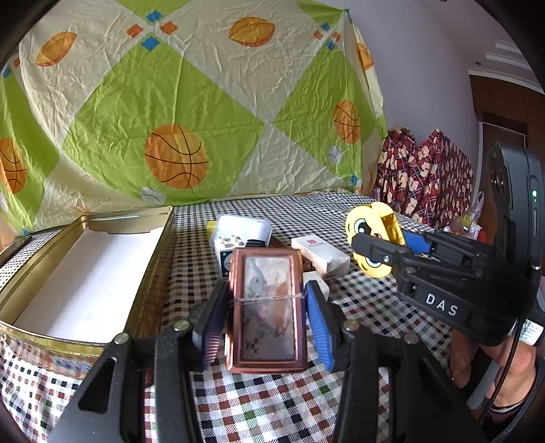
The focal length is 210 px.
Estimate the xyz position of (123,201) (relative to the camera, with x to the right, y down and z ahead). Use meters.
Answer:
(-0.356, -0.079, 0.426)

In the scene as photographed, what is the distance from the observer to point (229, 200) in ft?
1.80

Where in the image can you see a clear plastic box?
[245,226]

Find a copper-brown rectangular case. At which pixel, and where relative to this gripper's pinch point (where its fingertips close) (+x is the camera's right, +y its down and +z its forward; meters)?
[267,310], offset (0.001, 0.006, -0.026)

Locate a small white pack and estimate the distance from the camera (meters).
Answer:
[320,256], 0.238 meters

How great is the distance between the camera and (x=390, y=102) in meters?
0.66

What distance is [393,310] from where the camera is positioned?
7.11 inches

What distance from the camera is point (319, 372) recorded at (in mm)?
124

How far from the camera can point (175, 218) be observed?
42.0 cm

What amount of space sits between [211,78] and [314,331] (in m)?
0.54

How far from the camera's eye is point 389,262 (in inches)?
5.04

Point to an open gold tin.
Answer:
(85, 269)

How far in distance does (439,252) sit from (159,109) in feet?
1.78

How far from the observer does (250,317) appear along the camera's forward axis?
10.1 cm

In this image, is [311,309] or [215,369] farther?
[215,369]

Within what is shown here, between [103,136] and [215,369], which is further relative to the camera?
[103,136]

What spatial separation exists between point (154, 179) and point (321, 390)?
491 mm

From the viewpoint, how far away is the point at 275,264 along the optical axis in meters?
0.12

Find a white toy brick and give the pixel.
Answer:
(230, 250)

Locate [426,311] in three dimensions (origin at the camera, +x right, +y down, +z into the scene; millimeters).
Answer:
(88, 43, 83)

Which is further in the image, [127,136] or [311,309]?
[127,136]

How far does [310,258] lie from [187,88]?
453mm
